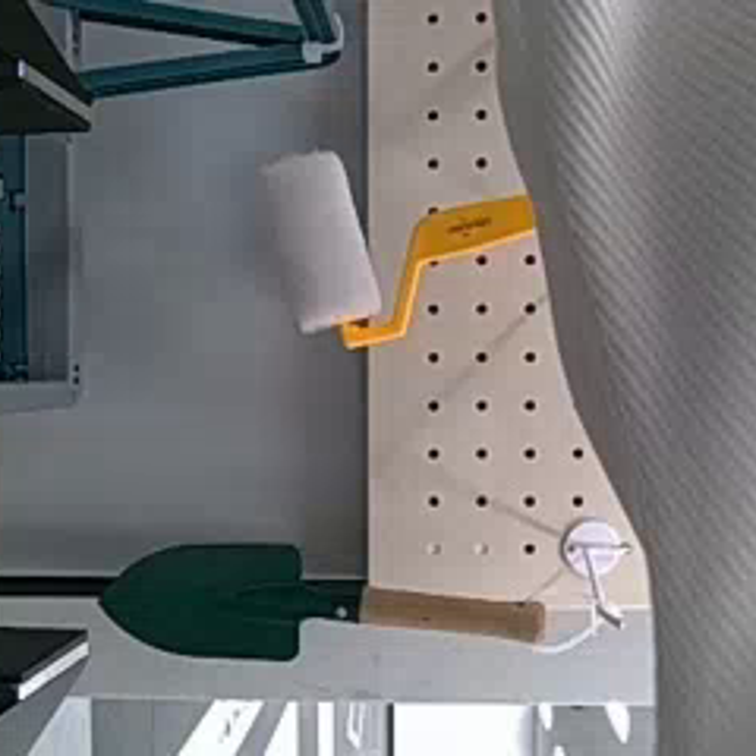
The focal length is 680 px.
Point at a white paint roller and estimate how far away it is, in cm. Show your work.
Location: (332, 291)
Edges: (295, 155), (342, 322)
Size in pixels = √((342 − 295)² + (322 − 155)²) = 173 px
True size ≈ 8.3 cm
Depth = focal length × true size / size in pixels = 680 × 8.3 / 173 = 32.6 cm
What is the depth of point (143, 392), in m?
0.45
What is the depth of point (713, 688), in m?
0.09
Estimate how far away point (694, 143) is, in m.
0.10
